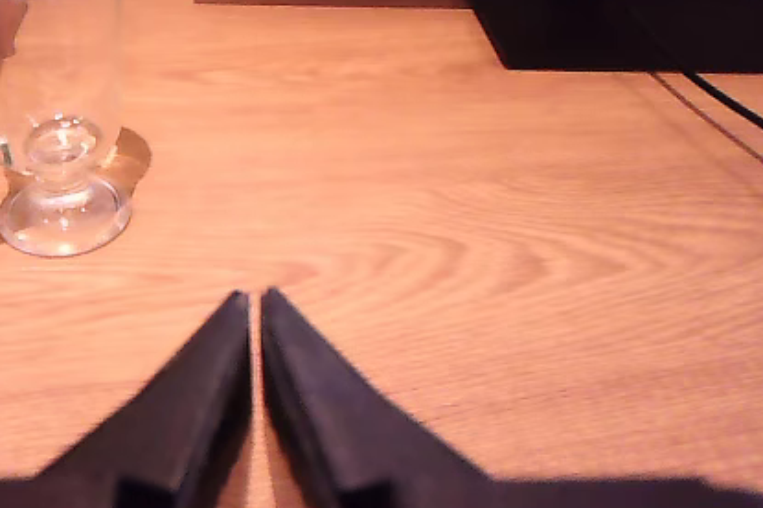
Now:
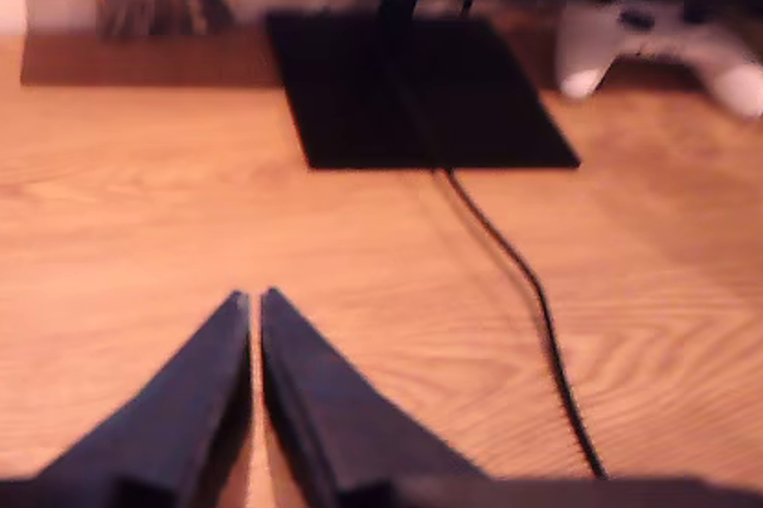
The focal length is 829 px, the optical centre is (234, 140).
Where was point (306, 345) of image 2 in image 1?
on the gripper
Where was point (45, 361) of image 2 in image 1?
[216, 202]
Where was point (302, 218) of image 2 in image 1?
[499, 104]
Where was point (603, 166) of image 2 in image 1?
out of view
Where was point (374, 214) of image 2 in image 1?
[584, 103]
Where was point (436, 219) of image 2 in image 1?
[662, 111]
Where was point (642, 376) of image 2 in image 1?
out of view
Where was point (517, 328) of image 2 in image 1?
out of view
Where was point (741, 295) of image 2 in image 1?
out of view
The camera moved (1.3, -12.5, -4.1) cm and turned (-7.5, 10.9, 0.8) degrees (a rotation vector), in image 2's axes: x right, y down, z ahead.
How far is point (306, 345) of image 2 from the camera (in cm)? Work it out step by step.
Match in image 1: it moves with the camera, so can't triangulate
Estimated depth ≈ 10.9 cm
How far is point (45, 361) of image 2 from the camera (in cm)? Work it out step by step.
Match in image 1: (216, 202)
Lens distortion: small
Without the rotation = (216, 202) rotated by (7.5, -10.9, -0.8) degrees = (56, 95)
Disparity in y = 95 − 361 = -266 px
Pixels from centre = 95 − 140 = -45 px
Depth = (focal length × move down − pixels from centre × move ahead) / disparity = (829 × (-12.5) − (-45) × (-4.1)) / (-266) = (-10362.5 − 184.5) / (-266) = -10547 / (-266) = 39.7 cm
